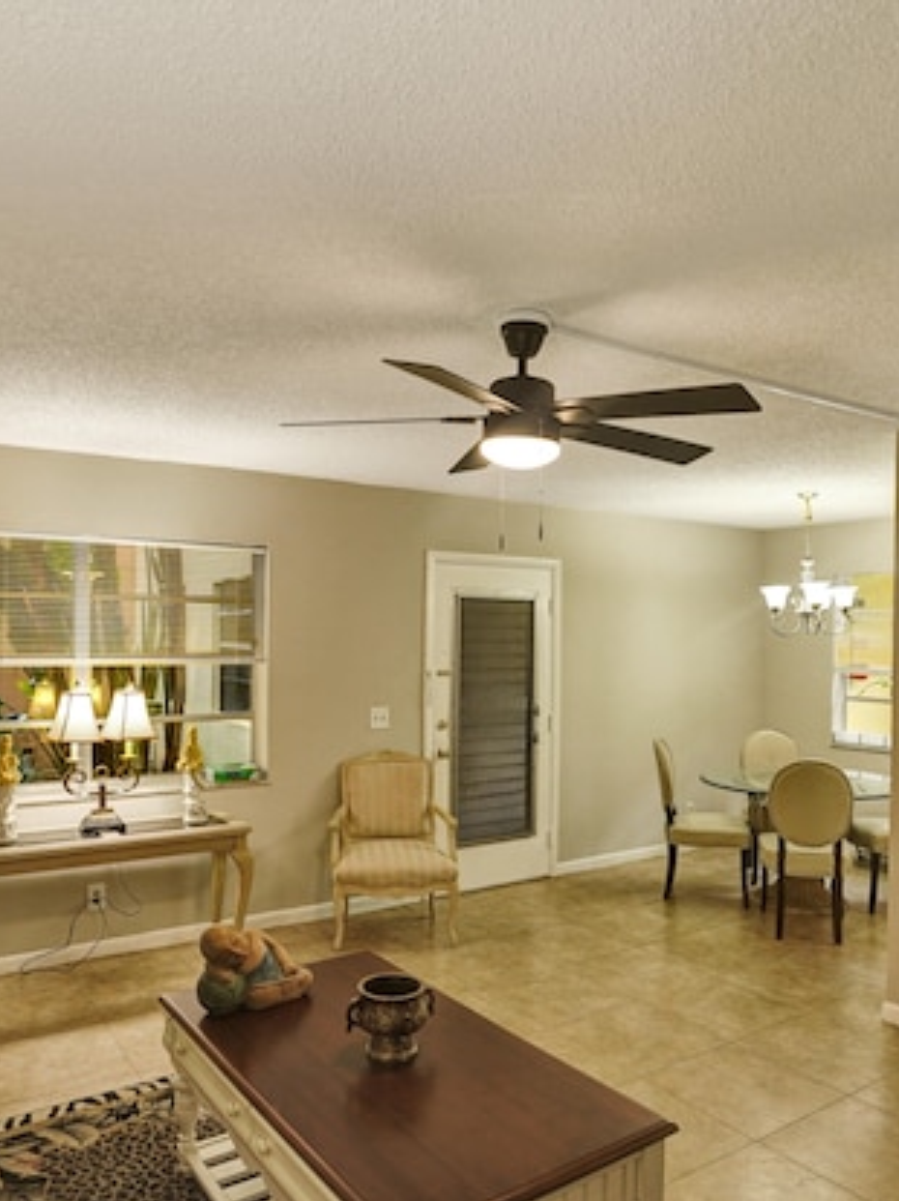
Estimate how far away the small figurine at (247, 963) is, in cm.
260.9
